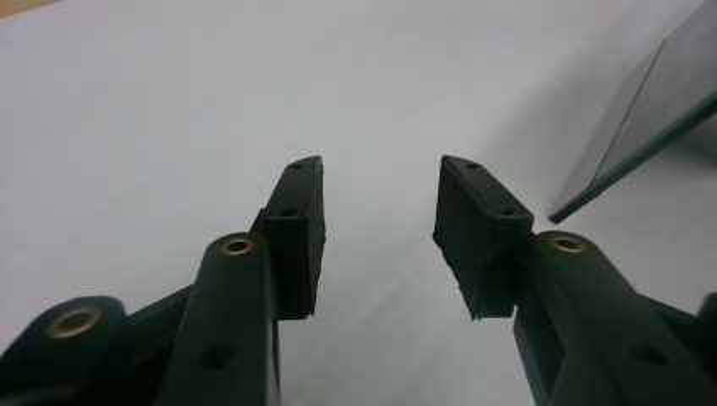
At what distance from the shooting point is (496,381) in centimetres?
13.3

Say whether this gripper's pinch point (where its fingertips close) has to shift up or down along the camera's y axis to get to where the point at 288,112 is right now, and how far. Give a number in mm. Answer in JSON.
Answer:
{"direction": "up", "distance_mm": 46}

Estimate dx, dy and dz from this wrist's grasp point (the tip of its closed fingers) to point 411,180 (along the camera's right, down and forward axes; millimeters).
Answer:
(22, -7, 75)

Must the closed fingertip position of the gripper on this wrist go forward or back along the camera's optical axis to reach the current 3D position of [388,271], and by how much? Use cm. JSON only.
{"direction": "forward", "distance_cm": 4.7}

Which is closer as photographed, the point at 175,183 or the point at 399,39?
the point at 175,183

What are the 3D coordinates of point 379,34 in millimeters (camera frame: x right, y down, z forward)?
(15, -118, 257)

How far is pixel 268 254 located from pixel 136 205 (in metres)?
0.119

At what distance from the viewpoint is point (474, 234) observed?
3.42 inches

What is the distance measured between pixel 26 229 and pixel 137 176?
0.046 metres

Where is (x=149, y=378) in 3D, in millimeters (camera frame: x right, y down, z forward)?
(-36, 30, 62)

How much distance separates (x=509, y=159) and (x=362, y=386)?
0.449 feet

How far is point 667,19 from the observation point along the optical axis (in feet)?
0.995

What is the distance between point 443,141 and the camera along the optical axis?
20.1cm

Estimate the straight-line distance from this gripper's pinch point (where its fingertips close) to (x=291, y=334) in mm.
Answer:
68

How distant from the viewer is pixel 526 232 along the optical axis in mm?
79

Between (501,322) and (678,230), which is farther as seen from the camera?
(678,230)

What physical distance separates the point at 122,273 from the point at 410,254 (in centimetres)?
11.7

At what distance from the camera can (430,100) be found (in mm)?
219

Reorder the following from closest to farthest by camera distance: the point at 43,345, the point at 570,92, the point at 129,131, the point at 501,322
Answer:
the point at 43,345
the point at 501,322
the point at 129,131
the point at 570,92

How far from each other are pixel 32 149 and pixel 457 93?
228 mm

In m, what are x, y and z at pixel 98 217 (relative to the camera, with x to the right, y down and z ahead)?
(-0.113, 0.006, 0.158)

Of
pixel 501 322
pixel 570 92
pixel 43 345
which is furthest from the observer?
pixel 570 92

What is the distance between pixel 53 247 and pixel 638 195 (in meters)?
0.275

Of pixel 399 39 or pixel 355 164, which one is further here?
pixel 399 39

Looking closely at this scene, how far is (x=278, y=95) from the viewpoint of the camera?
0.212 meters

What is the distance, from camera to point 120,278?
14.3 cm

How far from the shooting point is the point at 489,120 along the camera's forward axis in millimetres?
214
